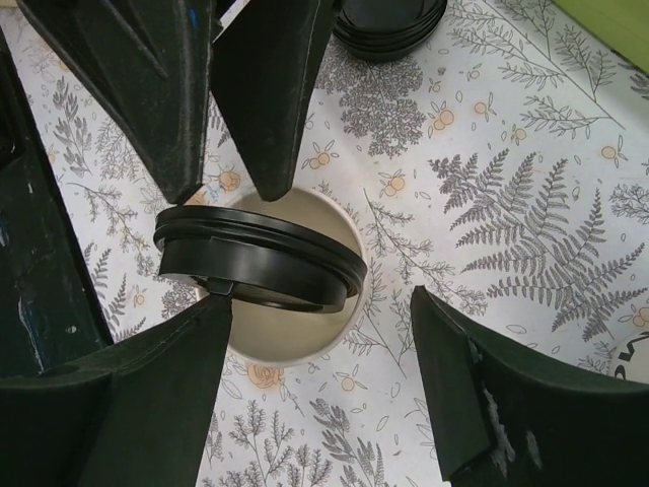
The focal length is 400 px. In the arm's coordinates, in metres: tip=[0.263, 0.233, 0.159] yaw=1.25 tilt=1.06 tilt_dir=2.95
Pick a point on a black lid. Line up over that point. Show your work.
Black lid: at (267, 261)
Where the gripper would land: (321, 299)
Gap right in the image ~ -0.012 m
Gap up in the image ~ 0.012 m
Image right, in the arm's axes = (cos(yaw), sin(yaw)) = (cos(1.25), sin(1.25)) = (0.315, 0.949)
Image up, in the arm's axes = (-sin(yaw), cos(yaw)) = (-0.949, 0.315)
Move = gap right * image right + gap up * image up = -0.012 * (0.315, 0.949) + 0.012 * (-0.949, 0.315) = (-0.015, -0.008) m
Target = tip + move = (0.263, 0.233) + (-0.015, -0.008) = (0.248, 0.225) m
Distance to move = sqrt((-0.015)**2 + (-0.008)**2) = 0.017 m
Lined up to begin with (within 0.02 m)? 0.017 < 0.02, so yes
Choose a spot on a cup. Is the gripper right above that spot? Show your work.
Cup: at (271, 337)
Where the gripper would land: (321, 299)
Gap right in the image ~ -0.039 m
Gap up in the image ~ -0.017 m
Image right, in the arm's axes = (cos(yaw), sin(yaw)) = (cos(1.25), sin(1.25)) = (0.315, 0.949)
Image up, in the arm's axes = (-sin(yaw), cos(yaw)) = (-0.949, 0.315)
Move = gap right * image right + gap up * image up = -0.039 * (0.315, 0.949) + (-0.017) * (-0.949, 0.315) = (0.004, -0.042) m
Target = tip + move = (0.263, 0.233) + (0.004, -0.042) = (0.267, 0.191) m
Distance to move = sqrt(0.004**2 + (-0.042)**2) = 0.042 m
Lined up (within 0.02 m)? 0.042 >= 0.02, so no
